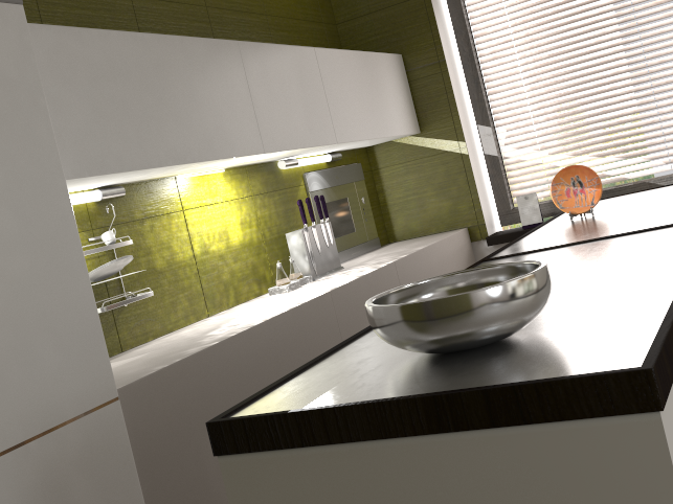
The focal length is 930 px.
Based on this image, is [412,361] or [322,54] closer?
[412,361]

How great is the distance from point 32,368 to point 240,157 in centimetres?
140

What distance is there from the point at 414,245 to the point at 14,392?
2.82 meters

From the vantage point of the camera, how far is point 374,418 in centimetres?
130

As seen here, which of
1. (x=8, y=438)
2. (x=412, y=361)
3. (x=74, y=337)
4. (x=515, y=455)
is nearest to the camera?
(x=515, y=455)

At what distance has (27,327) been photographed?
6.77 ft

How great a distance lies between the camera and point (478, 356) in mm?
1459

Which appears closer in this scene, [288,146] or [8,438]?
[8,438]

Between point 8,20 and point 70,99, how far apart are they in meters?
0.37

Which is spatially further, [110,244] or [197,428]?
[110,244]

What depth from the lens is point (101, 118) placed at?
2618 millimetres

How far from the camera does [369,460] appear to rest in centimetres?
132

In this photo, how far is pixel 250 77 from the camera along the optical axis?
11.2 ft

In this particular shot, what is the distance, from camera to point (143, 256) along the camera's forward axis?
321 centimetres

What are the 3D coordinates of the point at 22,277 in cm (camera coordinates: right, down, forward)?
(-71, 6, 207)

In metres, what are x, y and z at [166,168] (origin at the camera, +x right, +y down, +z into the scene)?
(-0.55, -0.27, 2.96)

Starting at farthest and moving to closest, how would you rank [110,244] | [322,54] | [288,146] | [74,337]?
[322,54] → [288,146] → [110,244] → [74,337]

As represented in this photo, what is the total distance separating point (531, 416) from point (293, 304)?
2058 mm

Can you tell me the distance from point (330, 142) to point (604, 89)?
1.64m

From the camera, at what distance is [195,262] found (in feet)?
11.4

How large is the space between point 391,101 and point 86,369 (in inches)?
110

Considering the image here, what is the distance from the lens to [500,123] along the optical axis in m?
4.97

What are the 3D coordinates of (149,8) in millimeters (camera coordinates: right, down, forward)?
(-720, -935, 3508)
